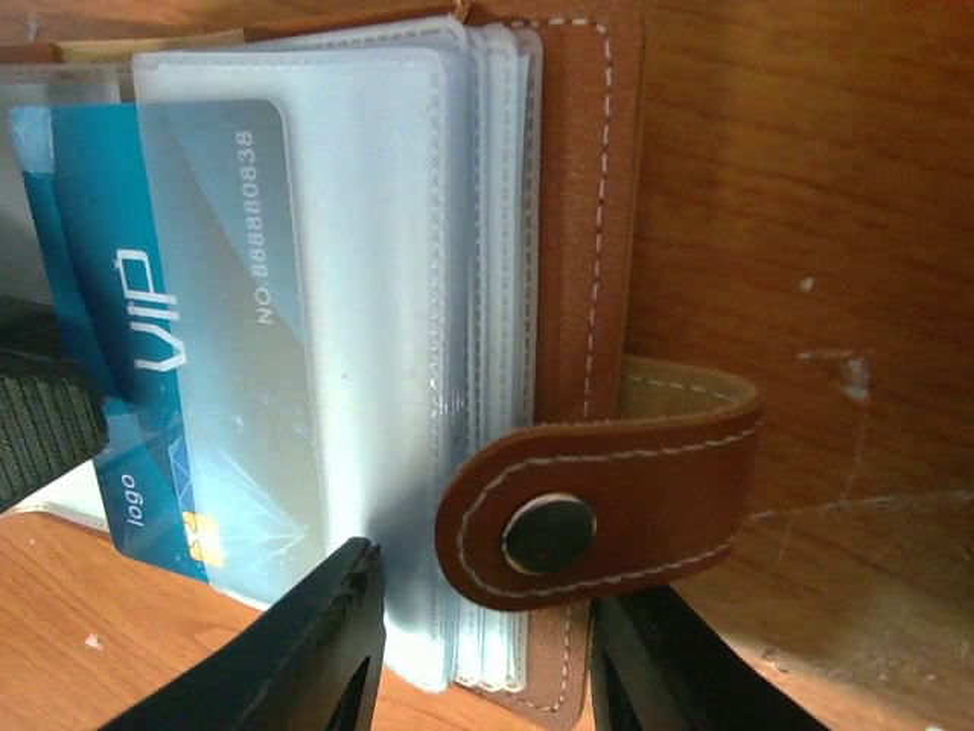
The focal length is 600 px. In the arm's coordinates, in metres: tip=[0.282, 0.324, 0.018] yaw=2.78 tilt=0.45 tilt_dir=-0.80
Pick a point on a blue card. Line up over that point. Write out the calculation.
Blue card: pixel (107, 305)
Spot straight below the gripper: (495, 565)
Error right in the picture ~ -0.066 m
Error up in the picture ~ 0.040 m
Picture right, in the arm's axes = (cos(yaw), sin(yaw)) = (cos(2.78), sin(2.78)) = (-0.935, 0.354)
Picture up, in the arm's axes = (-sin(yaw), cos(yaw)) = (-0.354, -0.935)
Move = error right * picture right + error up * picture up = -0.066 * (-0.935, 0.354) + 0.040 * (-0.354, -0.935) = (0.048, -0.061) m
New position = tip + move = (0.282, 0.324) + (0.048, -0.061) = (0.330, 0.263) m
Length of the move = sqrt(0.048**2 + (-0.061)**2) = 0.078 m
Lined up already (within 0.02 m)? 0.078 >= 0.02, so no
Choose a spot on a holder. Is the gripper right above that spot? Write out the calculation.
Holder: pixel (586, 229)
Spot straight below the gripper: (495, 565)
Error right in the picture ~ 0.014 m
Error up in the picture ~ 0.053 m
Picture right, in the arm's axes = (cos(yaw), sin(yaw)) = (cos(2.78), sin(2.78)) = (-0.935, 0.354)
Picture up, in the arm's axes = (-sin(yaw), cos(yaw)) = (-0.354, -0.935)
Move = error right * picture right + error up * picture up = 0.014 * (-0.935, 0.354) + 0.053 * (-0.354, -0.935) = (-0.032, -0.045) m
New position = tip + move = (0.282, 0.324) + (-0.032, -0.045) = (0.250, 0.279) m
Length of the move = sqrt((-0.032)**2 + (-0.045)**2) = 0.055 m
Lined up (within 0.02 m)? 0.055 >= 0.02, so no
